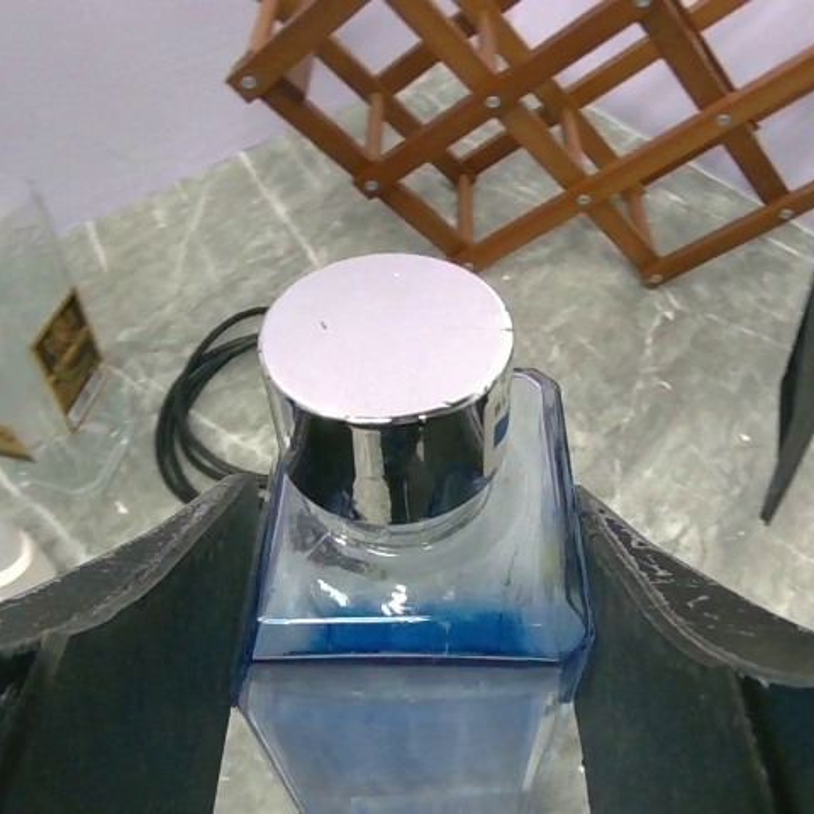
In the image, should the bottle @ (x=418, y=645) move up or down to reach the cap @ (x=384, y=343)? -> up
So the gripper opens to 0.51 inches. Is the cap @ (x=384, y=343) narrow enough for it? (yes/no) -> no
